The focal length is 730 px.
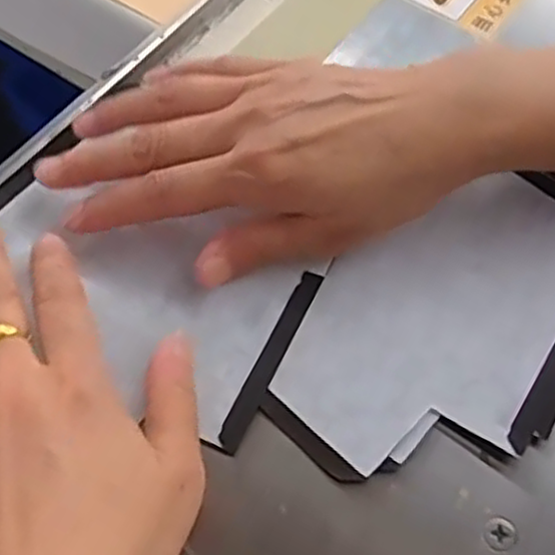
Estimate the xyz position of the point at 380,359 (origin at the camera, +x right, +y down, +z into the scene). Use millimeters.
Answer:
(41, 32, 288)

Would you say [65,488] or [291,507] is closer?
[65,488]

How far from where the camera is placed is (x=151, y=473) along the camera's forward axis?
23.6cm

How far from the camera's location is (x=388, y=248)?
311 mm

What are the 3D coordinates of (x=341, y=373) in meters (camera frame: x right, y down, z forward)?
(0.025, 0.038, 0.285)

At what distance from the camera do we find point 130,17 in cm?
57.7

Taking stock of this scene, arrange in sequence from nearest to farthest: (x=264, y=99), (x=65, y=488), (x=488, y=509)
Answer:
(x=65, y=488) < (x=488, y=509) < (x=264, y=99)

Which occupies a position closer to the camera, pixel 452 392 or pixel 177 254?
pixel 452 392

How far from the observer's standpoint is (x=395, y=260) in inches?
12.13

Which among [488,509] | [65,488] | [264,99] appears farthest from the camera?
[264,99]

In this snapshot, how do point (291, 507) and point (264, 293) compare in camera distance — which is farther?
point (264, 293)

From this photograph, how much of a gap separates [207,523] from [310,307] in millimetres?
93

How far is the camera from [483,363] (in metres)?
0.286

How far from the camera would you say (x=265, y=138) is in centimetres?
28.2

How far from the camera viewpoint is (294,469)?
0.269m

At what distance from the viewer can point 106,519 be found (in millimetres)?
223

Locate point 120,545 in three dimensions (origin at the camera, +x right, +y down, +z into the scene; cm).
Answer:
(-4.7, 8.1, 22.1)

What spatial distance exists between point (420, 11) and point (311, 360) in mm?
218

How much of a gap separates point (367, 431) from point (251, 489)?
1.89 inches

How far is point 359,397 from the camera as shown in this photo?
0.280 metres

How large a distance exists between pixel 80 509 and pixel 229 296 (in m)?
0.109

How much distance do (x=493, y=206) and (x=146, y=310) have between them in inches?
6.27

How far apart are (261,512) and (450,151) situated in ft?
0.504
